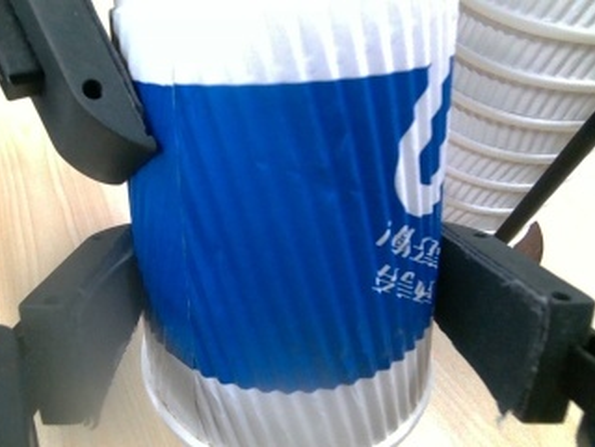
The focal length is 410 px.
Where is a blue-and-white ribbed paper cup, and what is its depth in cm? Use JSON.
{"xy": [294, 88], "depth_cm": 5.3}
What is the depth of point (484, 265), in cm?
7.6
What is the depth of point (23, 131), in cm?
29.6
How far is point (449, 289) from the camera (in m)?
0.087
